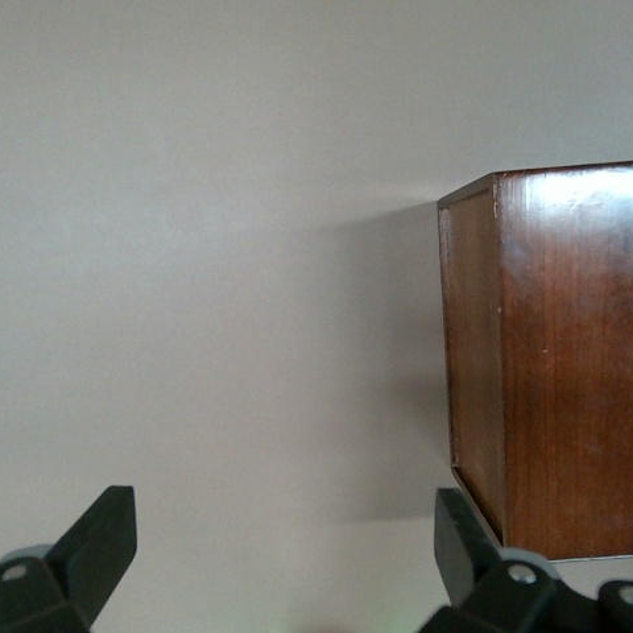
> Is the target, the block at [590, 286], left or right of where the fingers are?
Right
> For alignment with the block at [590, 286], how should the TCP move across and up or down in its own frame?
237 mm to the right, then 69 mm up
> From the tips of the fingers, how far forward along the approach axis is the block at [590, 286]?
About 266 mm
